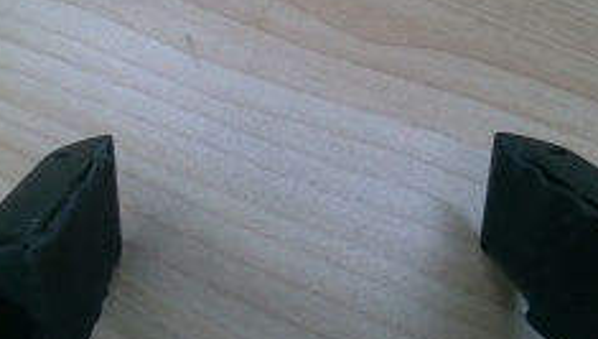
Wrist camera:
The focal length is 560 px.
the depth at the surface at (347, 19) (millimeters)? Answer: 136 mm
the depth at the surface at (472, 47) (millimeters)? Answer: 135 mm
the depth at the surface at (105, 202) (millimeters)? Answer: 83 mm
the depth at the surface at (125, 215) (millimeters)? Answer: 111 mm
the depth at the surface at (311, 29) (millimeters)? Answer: 134 mm
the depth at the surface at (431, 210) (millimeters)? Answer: 117 mm
